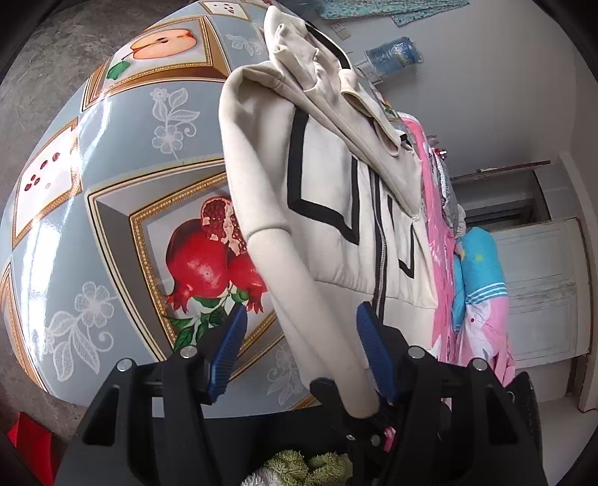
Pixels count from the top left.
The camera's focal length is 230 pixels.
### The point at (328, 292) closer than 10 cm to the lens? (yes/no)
no

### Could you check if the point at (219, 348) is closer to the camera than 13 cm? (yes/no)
yes

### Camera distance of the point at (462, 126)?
165.6 cm

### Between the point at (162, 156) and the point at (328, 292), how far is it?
16.3 cm

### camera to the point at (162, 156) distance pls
11.2 cm

